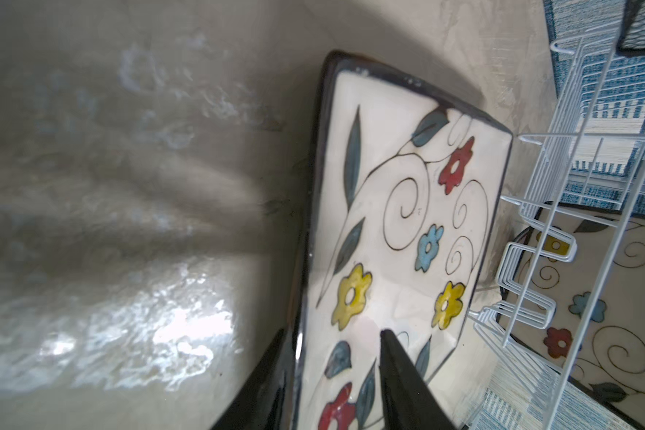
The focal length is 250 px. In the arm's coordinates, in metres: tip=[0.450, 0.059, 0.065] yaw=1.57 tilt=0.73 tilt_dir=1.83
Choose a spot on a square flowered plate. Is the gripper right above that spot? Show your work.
Square flowered plate: pixel (412, 157)
Spot straight below the gripper: (320, 325)
Gap right in the image ≈ 0.060 m
Gap up in the image ≈ 0.061 m
Image right, in the arm's axes = (cos(yaw), sin(yaw)) = (cos(1.57), sin(1.57)) = (0.001, 1.000)
Image up, in the arm's axes = (-sin(yaw), cos(yaw)) = (-1.000, 0.001)
Move = gap right × image right + gap up × image up = 0.060 × (0.001, 1.000) + 0.061 × (-1.000, 0.001) = (-0.061, 0.060) m
Target = tip + move = (0.450, 0.059) + (-0.061, 0.060) = (0.389, 0.119) m
Distance to move = √((-0.061)² + 0.060²) = 0.086 m
Lined up (within 0.02 m)? 0.086 ≥ 0.02, so no
